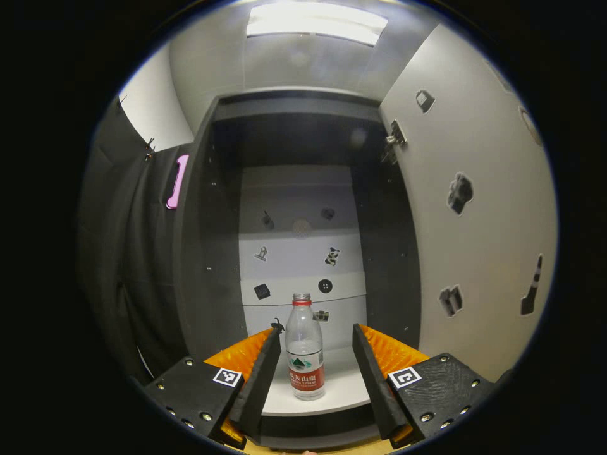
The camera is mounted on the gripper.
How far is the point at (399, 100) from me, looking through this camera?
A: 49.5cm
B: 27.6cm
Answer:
B
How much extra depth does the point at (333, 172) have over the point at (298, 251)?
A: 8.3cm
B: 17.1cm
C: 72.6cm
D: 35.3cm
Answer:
A
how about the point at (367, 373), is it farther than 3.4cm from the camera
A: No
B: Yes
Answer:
B
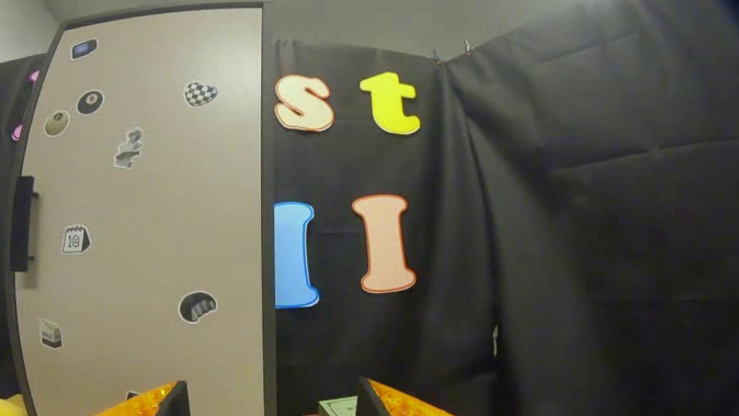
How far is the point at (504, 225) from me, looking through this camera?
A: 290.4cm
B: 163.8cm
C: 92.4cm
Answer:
C
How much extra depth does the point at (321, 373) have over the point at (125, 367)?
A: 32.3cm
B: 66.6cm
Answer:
B
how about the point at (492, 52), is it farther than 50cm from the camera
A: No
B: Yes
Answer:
B
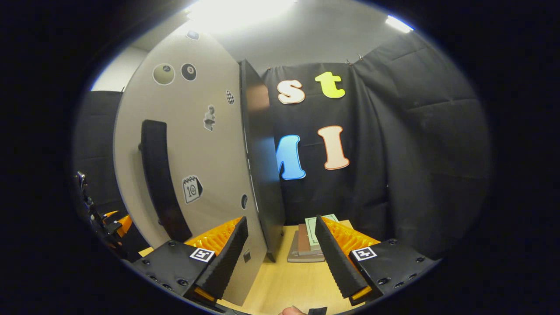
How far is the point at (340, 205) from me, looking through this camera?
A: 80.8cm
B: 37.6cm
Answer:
A
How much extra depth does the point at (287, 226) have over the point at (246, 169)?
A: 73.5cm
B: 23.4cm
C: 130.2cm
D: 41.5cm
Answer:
D
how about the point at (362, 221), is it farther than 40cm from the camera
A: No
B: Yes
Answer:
B
